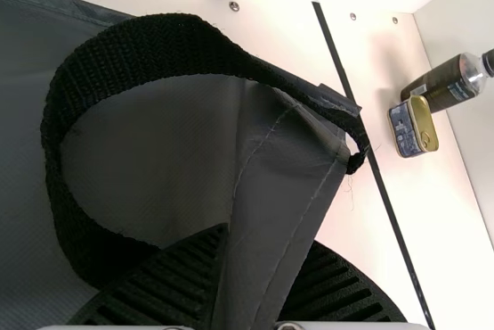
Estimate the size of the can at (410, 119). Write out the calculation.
Actual size ≈ 9.6 cm
Opposite edges: (405, 101), (419, 154)
Size in the image = √((419 − 405)² + (154 − 101)²) = 55 px
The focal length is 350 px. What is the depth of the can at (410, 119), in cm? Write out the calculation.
Depth = focal length × actual size / size in the image = 350 × 9.6 / 55 = 61.1 cm
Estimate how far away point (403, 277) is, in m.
0.567
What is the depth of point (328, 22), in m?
0.578
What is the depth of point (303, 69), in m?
0.523
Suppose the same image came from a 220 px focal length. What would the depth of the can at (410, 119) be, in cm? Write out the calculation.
Depth = focal length × actual size / size in the image = 220 × 9.6 / 55 = 38.4 cm
